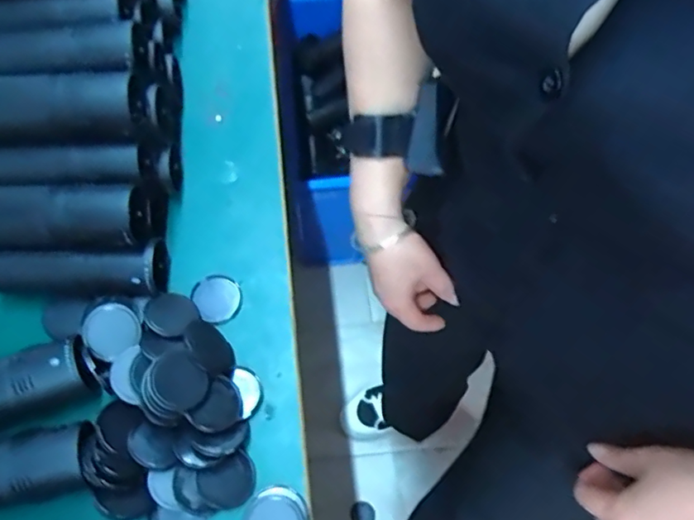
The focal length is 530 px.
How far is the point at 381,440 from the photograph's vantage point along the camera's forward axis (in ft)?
3.835

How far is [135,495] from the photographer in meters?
0.417

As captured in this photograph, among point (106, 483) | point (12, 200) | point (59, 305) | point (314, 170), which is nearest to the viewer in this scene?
point (106, 483)

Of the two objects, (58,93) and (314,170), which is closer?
(58,93)

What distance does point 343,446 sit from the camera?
1178mm

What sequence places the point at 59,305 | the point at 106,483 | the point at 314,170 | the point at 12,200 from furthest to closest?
the point at 314,170 → the point at 59,305 → the point at 12,200 → the point at 106,483

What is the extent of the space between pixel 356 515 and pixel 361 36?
992mm

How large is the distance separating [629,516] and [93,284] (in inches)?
18.84

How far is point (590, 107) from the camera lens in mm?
203

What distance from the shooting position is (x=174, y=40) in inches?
25.96

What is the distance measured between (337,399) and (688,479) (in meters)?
0.901

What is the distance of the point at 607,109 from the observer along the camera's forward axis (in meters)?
0.199

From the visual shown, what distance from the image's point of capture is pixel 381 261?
47.7 cm

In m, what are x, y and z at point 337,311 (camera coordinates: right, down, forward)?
(-0.024, 0.126, 1.302)

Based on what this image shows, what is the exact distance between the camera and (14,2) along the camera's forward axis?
1.587ft

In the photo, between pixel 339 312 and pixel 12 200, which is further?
pixel 339 312

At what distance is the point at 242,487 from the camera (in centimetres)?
43.9

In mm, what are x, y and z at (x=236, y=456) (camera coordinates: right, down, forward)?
(-95, 169, 448)

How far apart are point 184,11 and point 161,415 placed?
20.73 inches

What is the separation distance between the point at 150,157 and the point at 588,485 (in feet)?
1.537

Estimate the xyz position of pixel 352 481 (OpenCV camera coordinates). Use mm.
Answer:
(11, 476, 1143)

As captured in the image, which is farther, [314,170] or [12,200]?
[314,170]

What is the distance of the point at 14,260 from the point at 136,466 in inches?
9.00
